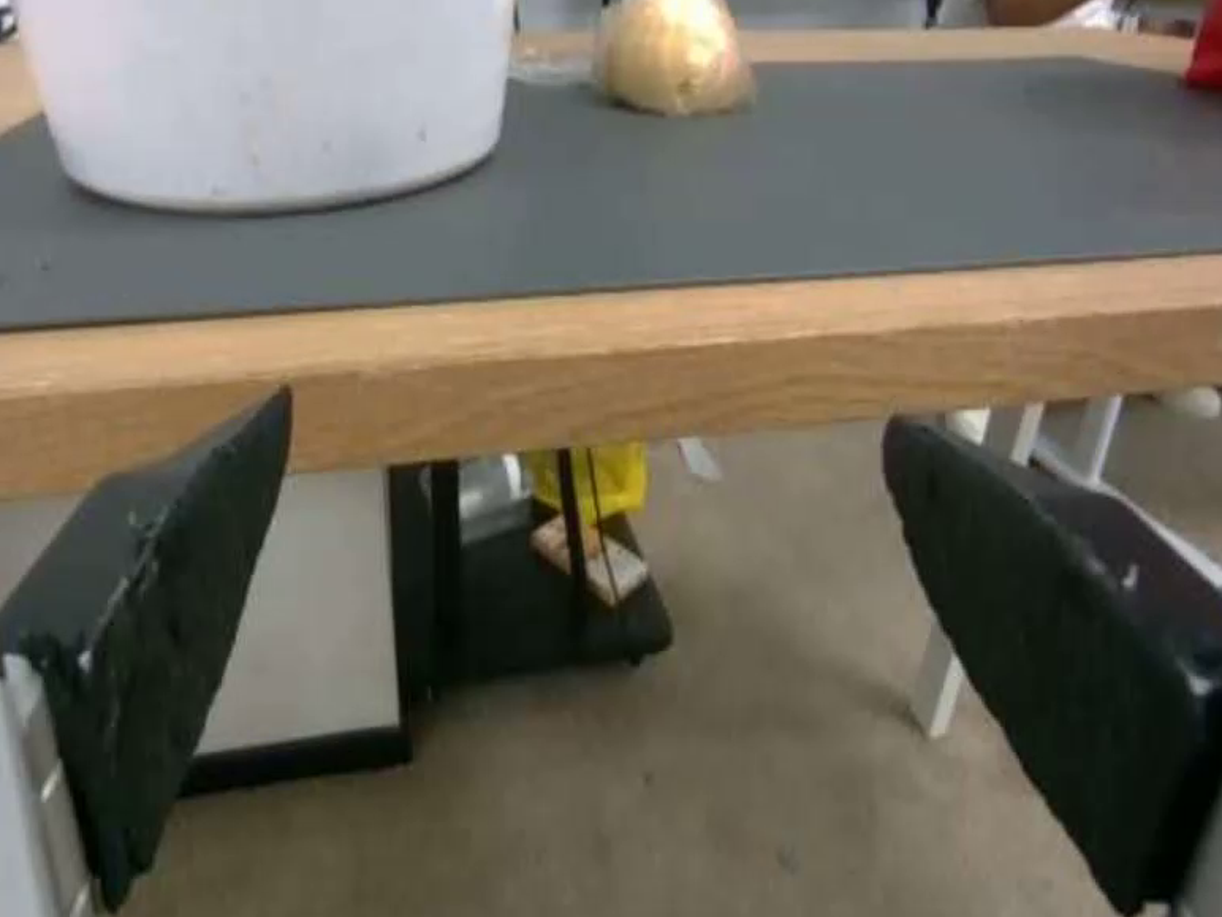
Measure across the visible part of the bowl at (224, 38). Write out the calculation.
Actual span ≈ 18.9 cm
Endpoints: (21, 38), (512, 38)
Apparent span = 512 − 21 = 491 px
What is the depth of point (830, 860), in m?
1.021
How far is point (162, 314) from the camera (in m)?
0.226
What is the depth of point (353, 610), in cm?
105.9
